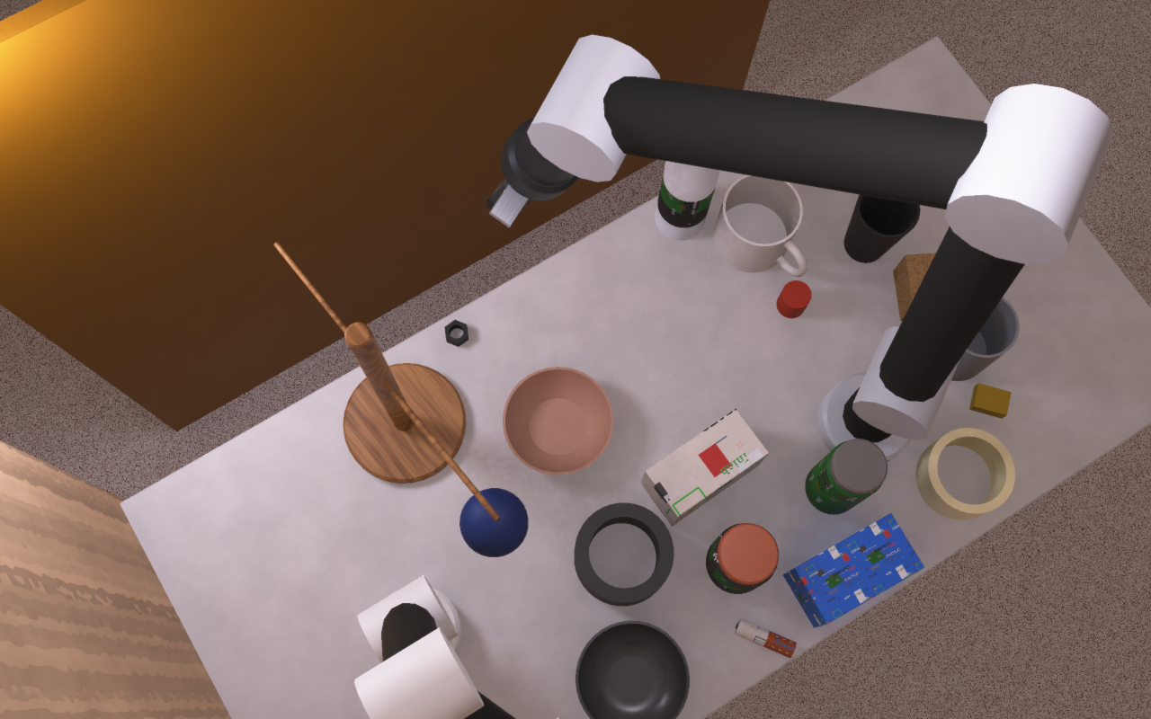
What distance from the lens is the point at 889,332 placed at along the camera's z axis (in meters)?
1.205

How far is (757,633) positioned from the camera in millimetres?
1293

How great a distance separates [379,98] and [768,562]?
2.425ft

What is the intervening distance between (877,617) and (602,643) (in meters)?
0.877

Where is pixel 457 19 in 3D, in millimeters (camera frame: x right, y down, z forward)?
(-141, -407, 1436)

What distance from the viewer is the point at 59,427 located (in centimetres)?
208.2

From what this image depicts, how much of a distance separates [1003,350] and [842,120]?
572mm

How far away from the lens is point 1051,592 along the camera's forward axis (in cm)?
203.1

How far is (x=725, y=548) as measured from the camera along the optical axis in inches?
48.86

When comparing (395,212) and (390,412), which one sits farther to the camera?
(395,212)

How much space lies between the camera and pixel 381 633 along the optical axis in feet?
3.804

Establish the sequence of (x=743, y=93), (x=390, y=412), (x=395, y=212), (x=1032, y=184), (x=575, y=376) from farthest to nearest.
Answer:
1. (x=395, y=212)
2. (x=575, y=376)
3. (x=390, y=412)
4. (x=743, y=93)
5. (x=1032, y=184)

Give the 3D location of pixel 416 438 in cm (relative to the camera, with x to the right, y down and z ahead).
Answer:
(-17.8, 8.8, 135.0)

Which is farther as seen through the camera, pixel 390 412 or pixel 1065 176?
pixel 390 412

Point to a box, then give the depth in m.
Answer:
[853, 571], 1.262 m

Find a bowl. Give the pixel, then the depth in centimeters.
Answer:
(632, 673), 129.3 centimeters

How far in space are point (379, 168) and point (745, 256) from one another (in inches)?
21.99

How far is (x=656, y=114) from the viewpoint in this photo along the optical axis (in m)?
0.904

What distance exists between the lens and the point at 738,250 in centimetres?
137.5
